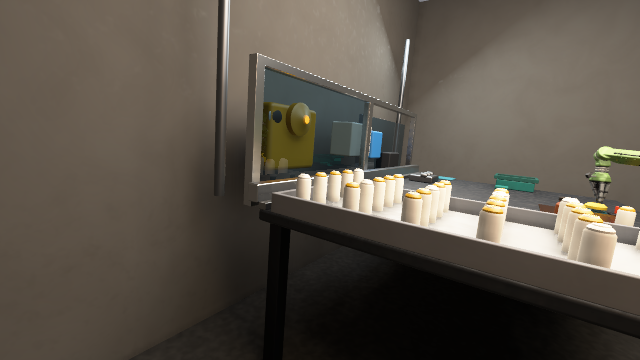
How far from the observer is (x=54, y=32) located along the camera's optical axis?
3.220ft

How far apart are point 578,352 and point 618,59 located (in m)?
2.833

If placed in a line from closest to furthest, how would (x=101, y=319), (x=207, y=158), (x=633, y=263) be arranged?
(x=633, y=263)
(x=101, y=319)
(x=207, y=158)

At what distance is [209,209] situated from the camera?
159.2cm

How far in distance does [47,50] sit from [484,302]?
273.9 centimetres

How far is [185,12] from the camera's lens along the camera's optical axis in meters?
1.331

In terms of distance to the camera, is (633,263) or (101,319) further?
(101,319)

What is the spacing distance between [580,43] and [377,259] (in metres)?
3.022

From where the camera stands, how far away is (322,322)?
172.7 cm

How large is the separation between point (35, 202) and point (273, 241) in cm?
84.9

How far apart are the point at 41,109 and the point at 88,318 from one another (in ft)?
2.744

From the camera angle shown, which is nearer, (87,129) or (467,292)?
(87,129)

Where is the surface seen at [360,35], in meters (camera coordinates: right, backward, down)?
(0.374, -2.660, -1.333)

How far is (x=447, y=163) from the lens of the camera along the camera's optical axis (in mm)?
3747

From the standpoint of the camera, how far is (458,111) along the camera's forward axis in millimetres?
3628

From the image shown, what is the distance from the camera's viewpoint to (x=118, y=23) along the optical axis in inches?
44.34

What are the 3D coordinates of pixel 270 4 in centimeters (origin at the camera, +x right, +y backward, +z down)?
(-29.8, -173.6, -105.6)

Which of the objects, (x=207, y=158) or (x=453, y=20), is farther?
(x=453, y=20)

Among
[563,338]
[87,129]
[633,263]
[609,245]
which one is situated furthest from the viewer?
[563,338]

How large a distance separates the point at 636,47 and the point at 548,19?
2.625 ft

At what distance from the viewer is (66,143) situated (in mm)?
1050

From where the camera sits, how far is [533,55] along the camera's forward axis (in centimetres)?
316.6

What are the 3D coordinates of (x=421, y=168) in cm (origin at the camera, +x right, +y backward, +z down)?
(138.6, -393.9, -15.7)
